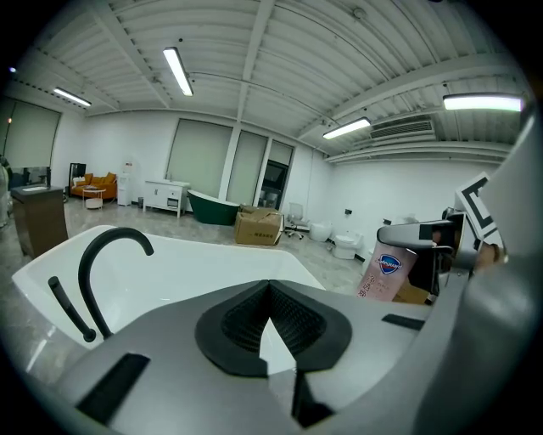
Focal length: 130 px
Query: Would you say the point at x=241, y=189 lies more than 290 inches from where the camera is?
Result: no
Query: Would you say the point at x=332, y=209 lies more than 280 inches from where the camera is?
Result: no
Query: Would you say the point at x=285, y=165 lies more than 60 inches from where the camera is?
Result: yes
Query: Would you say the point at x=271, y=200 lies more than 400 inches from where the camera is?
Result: no
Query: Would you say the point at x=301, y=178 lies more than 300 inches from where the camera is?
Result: no
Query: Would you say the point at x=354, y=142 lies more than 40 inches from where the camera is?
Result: yes
